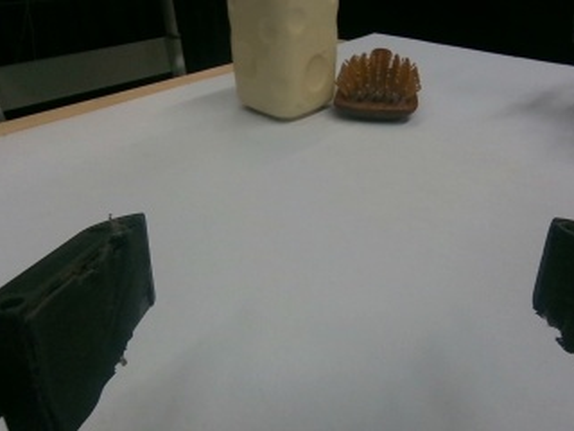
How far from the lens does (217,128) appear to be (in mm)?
372

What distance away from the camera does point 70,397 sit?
65 millimetres

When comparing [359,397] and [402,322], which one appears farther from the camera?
[402,322]

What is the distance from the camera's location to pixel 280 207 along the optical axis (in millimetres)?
263

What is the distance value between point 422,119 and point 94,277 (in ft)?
1.20

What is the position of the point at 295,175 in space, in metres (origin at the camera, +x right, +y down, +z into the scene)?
(0.007, -0.031, 0.296)

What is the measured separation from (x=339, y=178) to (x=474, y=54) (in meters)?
0.43

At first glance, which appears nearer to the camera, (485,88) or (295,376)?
(295,376)

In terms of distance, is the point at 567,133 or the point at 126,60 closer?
the point at 567,133

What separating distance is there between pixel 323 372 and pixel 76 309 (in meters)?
0.12

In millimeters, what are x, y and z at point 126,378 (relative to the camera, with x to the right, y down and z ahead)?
(-66, 67, 164)

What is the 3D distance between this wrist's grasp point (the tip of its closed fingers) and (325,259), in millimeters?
108

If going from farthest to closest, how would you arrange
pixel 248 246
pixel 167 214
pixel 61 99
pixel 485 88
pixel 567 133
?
pixel 61 99 > pixel 485 88 > pixel 567 133 > pixel 167 214 > pixel 248 246

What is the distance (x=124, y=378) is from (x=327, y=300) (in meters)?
0.10

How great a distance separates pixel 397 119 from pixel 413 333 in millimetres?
257

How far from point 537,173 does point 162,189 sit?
0.931 ft

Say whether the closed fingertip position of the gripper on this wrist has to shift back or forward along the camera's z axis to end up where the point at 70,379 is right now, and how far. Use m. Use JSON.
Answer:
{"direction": "back", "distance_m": 0.048}

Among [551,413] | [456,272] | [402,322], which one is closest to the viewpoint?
[551,413]

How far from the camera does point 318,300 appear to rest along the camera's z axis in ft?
0.64

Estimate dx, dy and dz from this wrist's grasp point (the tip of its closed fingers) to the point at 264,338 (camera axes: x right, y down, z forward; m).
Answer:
(-0.025, 0.048, 0.065)

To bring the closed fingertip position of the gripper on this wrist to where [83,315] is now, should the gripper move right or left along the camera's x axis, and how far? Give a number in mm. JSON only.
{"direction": "left", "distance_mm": 50}

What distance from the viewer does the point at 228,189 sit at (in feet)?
0.93

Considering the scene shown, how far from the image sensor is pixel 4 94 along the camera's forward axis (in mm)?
1456

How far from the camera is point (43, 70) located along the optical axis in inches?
58.95

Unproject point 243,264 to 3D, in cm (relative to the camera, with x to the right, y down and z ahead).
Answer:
(-2.4, 2.7, 21.8)

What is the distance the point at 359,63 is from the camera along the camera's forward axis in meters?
0.41

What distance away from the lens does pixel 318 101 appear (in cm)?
38.9
